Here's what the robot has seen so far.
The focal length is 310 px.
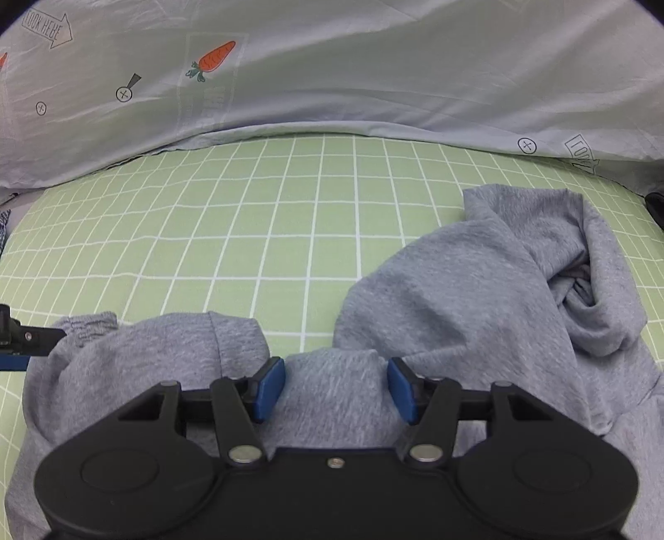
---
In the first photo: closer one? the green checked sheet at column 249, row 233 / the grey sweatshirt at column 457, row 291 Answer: the grey sweatshirt
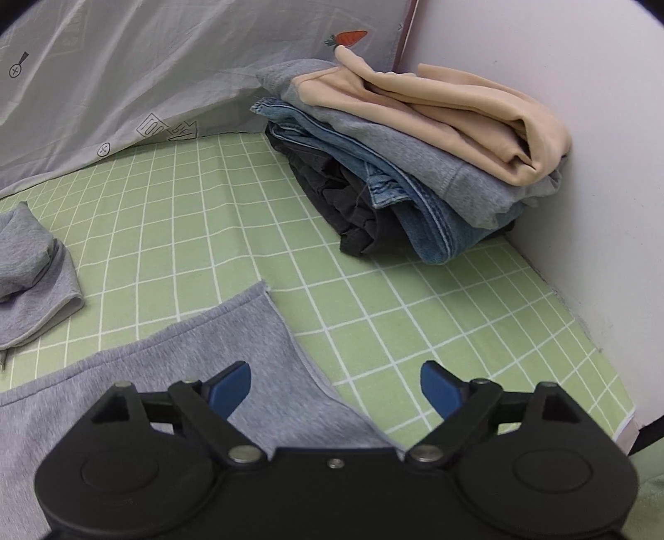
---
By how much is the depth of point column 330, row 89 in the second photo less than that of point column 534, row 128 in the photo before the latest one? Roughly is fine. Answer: 7 centimetres
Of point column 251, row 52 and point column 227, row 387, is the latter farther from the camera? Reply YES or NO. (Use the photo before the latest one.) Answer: NO
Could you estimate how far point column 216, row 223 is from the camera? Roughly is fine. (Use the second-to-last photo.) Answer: roughly 27 centimetres
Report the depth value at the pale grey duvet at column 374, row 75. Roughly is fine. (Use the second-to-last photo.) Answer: roughly 32 centimetres
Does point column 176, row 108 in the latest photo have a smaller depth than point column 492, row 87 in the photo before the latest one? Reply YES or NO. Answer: NO
